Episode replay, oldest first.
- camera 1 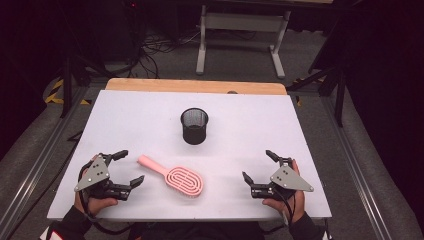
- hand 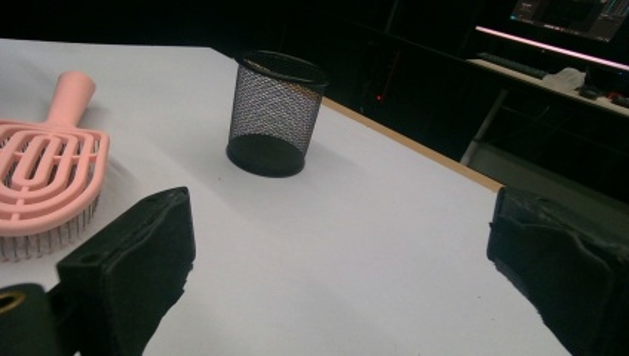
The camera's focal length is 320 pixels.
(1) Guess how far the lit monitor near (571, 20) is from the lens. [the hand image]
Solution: roughly 1254mm
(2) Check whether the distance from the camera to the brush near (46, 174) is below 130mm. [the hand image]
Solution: nope
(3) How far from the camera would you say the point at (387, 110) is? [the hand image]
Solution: roughly 1989mm
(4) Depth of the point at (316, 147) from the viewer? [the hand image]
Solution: roughly 394mm
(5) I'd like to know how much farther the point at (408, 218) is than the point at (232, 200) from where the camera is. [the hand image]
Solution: roughly 44mm
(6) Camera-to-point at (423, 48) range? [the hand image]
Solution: roughly 1088mm
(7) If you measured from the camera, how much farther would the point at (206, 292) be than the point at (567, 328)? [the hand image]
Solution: roughly 126mm
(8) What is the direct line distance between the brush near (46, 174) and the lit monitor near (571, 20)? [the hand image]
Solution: roughly 1696mm
